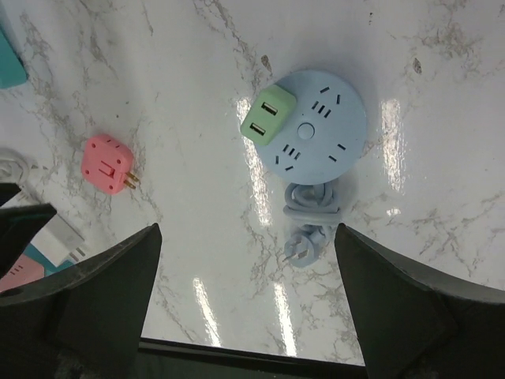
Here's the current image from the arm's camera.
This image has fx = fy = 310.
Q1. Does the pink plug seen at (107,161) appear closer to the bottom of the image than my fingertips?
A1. Nope.

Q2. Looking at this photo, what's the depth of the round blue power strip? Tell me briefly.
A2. Roughly 10.6 inches from the viewpoint.

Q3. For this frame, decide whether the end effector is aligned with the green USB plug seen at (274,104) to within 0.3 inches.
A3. nope

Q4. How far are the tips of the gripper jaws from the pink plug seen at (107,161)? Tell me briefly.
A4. The gap is 11.0 inches.

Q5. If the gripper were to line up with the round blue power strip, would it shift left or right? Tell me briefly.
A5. Right, no doubt.

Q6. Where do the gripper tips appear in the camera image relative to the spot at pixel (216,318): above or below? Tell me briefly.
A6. The gripper tips appear above the spot at pixel (216,318) in the camera image.

